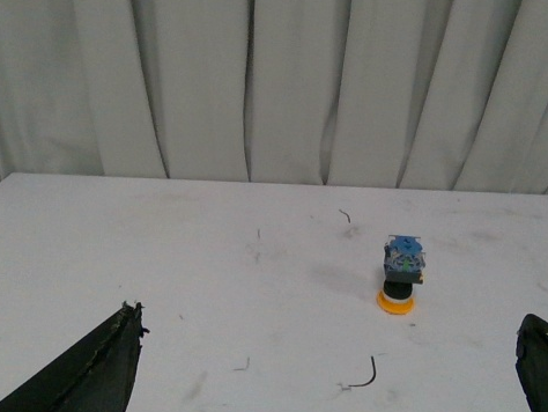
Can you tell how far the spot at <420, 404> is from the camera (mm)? 378 millimetres.
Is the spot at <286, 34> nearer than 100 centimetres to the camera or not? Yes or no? Yes.
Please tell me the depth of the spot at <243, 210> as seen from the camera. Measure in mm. 641 millimetres.
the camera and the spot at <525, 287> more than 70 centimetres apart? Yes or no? No.
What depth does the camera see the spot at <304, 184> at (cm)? 70.8 centimetres.
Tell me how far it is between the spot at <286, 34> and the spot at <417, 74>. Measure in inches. 7.0 inches.
